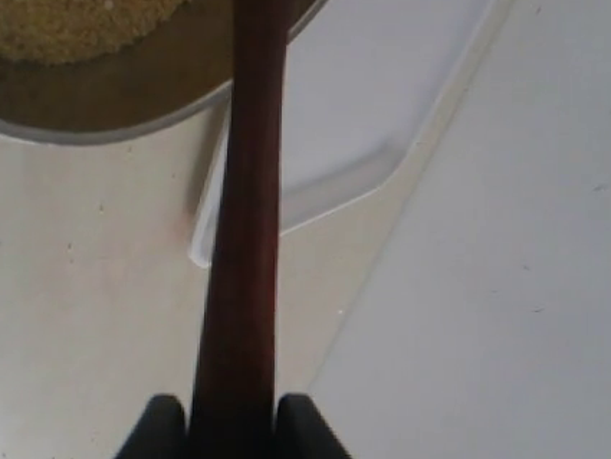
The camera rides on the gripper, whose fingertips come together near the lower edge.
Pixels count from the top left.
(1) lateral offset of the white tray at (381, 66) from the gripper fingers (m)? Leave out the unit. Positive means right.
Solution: 0.082
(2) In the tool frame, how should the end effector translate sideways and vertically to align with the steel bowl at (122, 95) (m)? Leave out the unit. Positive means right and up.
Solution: -0.024, 0.050
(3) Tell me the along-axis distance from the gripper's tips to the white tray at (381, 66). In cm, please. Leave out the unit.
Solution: 28.4
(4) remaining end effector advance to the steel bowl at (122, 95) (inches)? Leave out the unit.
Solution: 2.5
